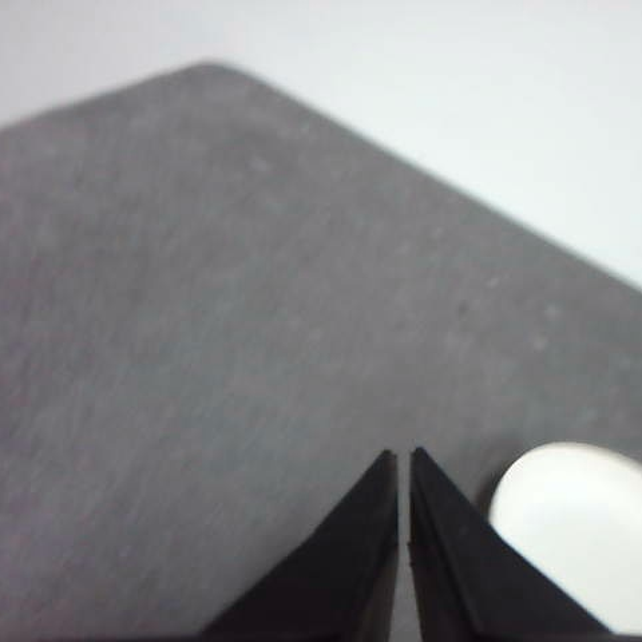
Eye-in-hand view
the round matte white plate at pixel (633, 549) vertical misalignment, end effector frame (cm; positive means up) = -18.6
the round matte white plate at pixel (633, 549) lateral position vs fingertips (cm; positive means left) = -13.7
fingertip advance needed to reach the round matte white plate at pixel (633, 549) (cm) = 19.2
